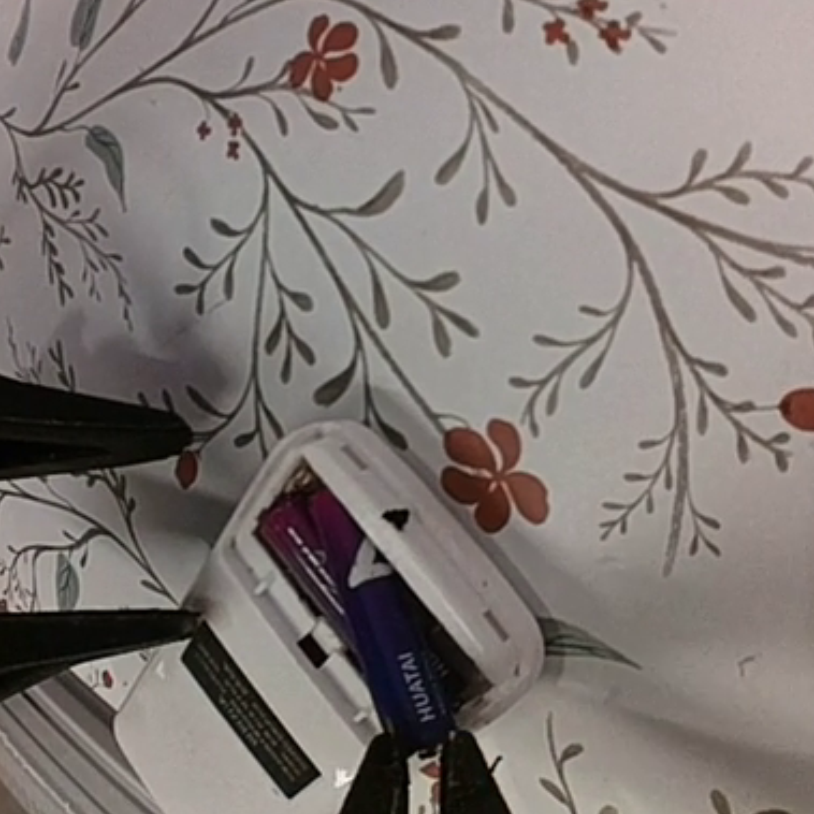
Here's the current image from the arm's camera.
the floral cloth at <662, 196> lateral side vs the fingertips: right
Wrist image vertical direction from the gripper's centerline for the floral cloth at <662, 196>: up
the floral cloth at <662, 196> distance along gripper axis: 1.0 inches
